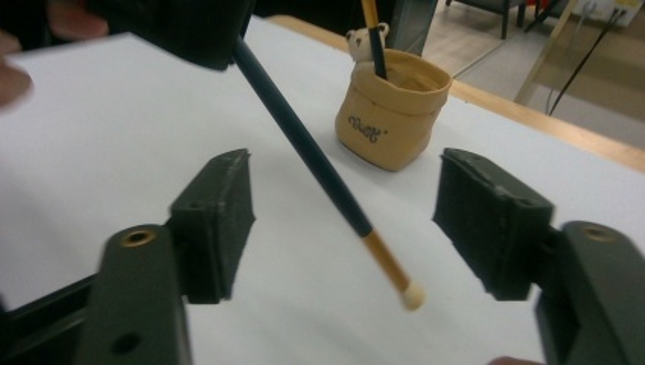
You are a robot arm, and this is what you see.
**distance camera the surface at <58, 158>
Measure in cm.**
25.7cm

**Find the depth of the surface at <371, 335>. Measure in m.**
0.182m

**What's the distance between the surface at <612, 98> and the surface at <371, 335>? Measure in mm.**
1551mm

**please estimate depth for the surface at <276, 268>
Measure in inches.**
8.1in

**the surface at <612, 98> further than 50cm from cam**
yes

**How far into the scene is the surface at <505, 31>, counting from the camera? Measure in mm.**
2915mm

